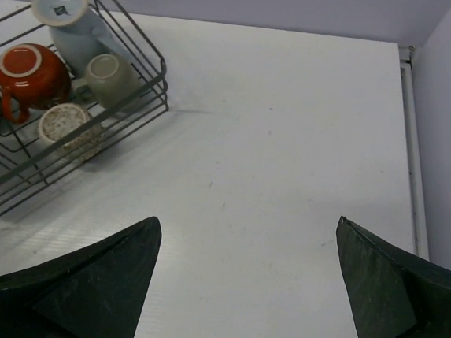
the orange-red mug located at x=34, y=75 lateral offset from jaws (cm) = 28.5 to the left
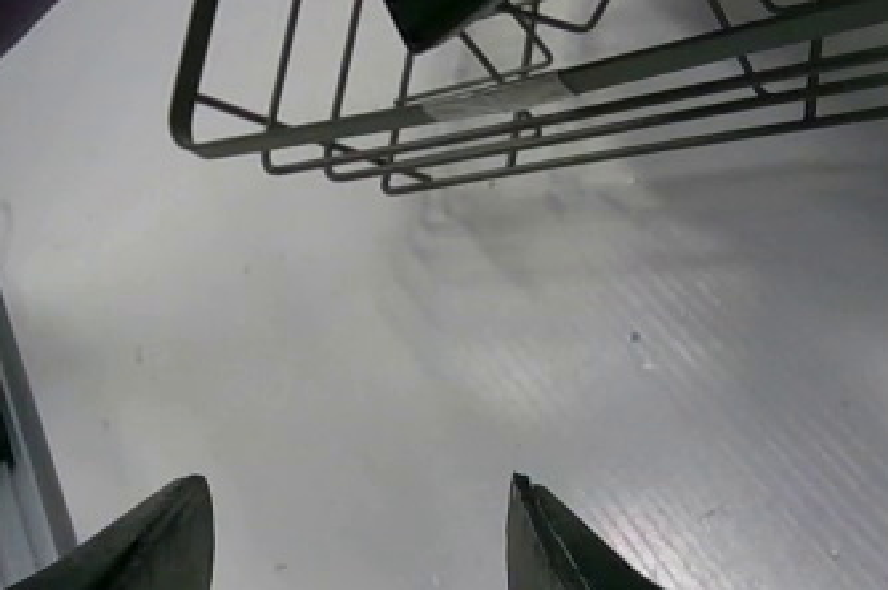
the dish rack located at x=541, y=81 lateral offset from jaws (cm) = 4.2 to the right
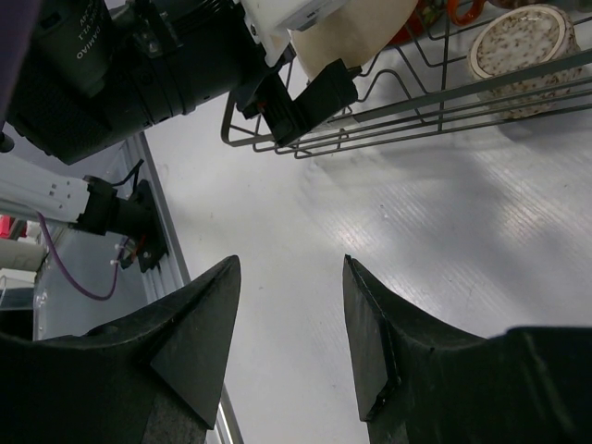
the orange-red mug located at x=474, y=13 lateral offset from jaws (cm) = 15.3 to the right
